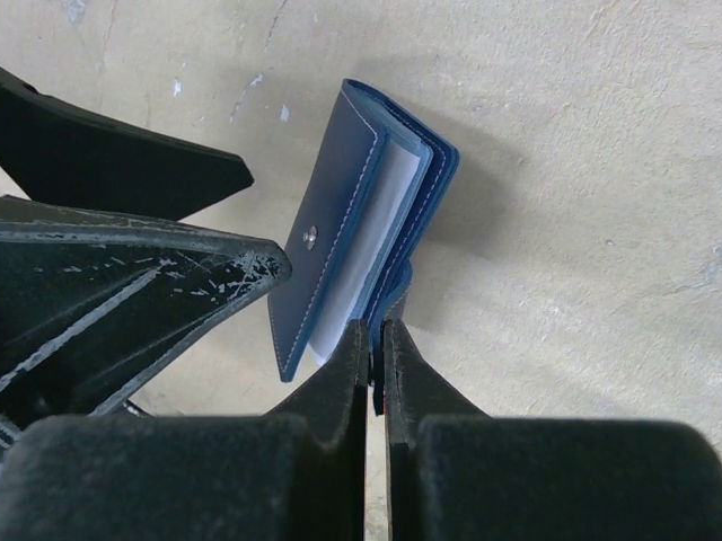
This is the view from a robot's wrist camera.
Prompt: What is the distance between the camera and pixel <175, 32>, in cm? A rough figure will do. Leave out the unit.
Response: 25

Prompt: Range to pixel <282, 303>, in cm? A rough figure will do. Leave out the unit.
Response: 19

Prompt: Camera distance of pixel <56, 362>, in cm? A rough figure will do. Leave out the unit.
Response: 13

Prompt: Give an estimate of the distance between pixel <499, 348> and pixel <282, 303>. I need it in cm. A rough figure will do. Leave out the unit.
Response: 9

